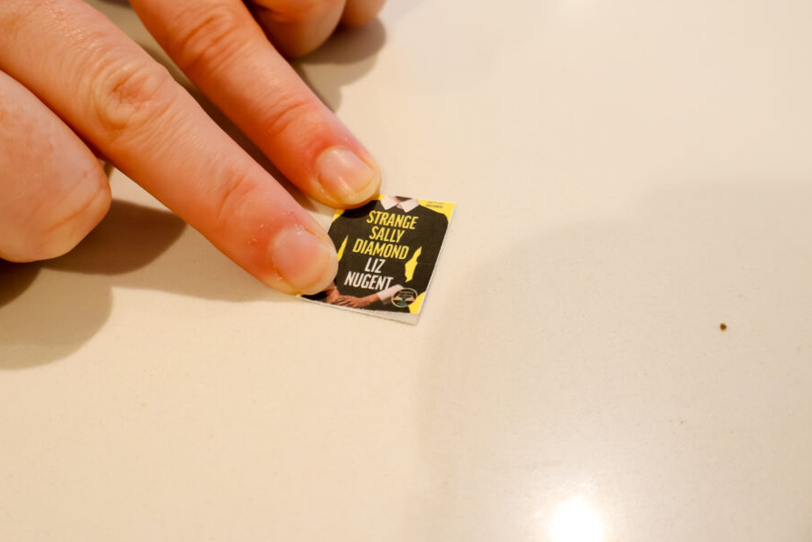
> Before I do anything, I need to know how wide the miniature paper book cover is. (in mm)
19 mm.
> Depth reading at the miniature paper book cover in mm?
128 mm.
